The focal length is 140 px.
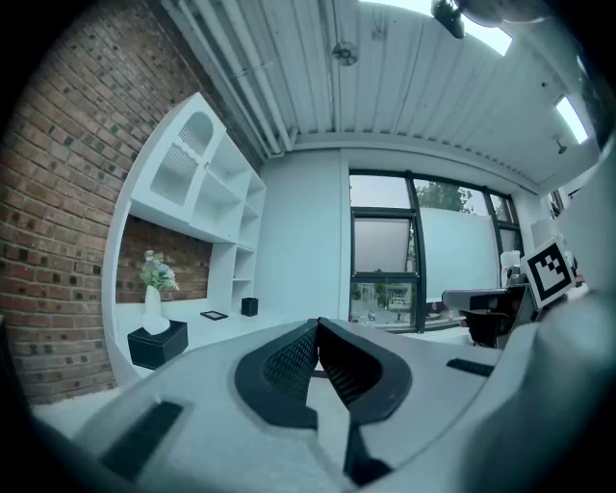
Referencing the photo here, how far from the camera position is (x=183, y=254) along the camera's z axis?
0.80 meters

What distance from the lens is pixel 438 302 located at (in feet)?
4.84

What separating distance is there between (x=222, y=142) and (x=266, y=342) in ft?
3.81

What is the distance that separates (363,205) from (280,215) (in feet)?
3.51

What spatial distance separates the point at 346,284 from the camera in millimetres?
1353

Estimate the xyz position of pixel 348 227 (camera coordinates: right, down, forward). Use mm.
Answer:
(391, -200, 1473)

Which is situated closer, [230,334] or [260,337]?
[260,337]

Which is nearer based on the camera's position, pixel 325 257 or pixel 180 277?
pixel 180 277

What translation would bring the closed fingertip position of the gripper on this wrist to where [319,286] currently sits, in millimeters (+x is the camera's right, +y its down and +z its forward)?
(69, 328, 1264)

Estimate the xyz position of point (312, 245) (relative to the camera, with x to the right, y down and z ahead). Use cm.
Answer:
(1.2, -2.0, 147.4)

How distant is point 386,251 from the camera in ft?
5.64

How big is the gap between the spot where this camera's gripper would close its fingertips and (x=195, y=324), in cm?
85.7

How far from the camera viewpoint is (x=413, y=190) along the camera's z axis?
5.660ft

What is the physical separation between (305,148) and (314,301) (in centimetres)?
189.8

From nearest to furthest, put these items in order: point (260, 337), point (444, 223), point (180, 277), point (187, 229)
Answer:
point (260, 337) < point (187, 229) < point (180, 277) < point (444, 223)

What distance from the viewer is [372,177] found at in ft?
6.22

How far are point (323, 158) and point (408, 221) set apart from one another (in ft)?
4.64

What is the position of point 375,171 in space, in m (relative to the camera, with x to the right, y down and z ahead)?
(0.947, -1.103, 1.895)

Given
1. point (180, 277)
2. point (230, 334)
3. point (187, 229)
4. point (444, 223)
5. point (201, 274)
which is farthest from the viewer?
point (444, 223)

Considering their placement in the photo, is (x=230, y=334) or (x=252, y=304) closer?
(x=230, y=334)

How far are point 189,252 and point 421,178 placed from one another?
9.553ft

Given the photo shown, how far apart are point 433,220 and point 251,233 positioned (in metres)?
2.30

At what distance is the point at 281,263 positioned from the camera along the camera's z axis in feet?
4.81

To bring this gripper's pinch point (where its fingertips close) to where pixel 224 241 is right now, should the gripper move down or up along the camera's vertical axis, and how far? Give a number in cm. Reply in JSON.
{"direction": "up", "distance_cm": 9.3}

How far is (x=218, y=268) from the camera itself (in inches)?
37.04

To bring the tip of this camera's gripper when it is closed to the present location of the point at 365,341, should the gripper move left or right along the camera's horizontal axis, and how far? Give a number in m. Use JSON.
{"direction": "right", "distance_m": 0.022}

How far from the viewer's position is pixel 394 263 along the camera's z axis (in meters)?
1.68
